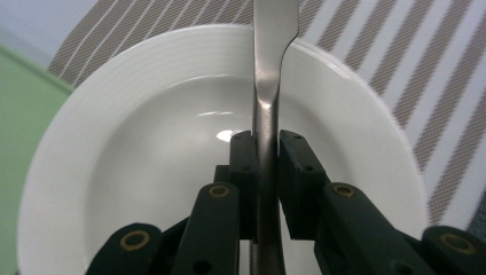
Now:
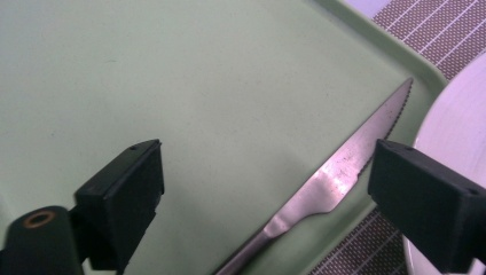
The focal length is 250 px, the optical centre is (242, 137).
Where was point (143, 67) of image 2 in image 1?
out of view
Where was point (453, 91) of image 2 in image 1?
[55, 130]
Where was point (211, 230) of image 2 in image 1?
out of view
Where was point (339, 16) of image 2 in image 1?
[22, 62]
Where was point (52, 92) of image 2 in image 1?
out of view
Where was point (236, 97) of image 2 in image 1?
out of view
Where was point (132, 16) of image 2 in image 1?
out of view
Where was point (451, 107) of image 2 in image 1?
[56, 144]
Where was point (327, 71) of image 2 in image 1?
[20, 117]
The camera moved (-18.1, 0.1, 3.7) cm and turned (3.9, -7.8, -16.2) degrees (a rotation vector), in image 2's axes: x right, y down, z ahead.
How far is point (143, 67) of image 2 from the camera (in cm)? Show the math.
Match in image 1: out of view, so can't triangulate
Depth by eye: about 18.2 cm
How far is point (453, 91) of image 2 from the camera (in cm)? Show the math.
Match in image 1: (55, 130)
Lens distortion: small
Without the rotation = (55, 130) rotated by (-3.9, 7.8, 16.2) degrees = (110, 104)
Shift in x = 110 - 453 = -343 px
Pixels from centre = 110 - 242 = -132 px
Depth = (focal length * move right - pixels from centre * move ahead) / shift = (250 * (-18.1) - (-132) * 3.7) / (-343) = (-4525 - (-488.4)) / (-343) = -4036.6 / (-343) = 11.8 cm
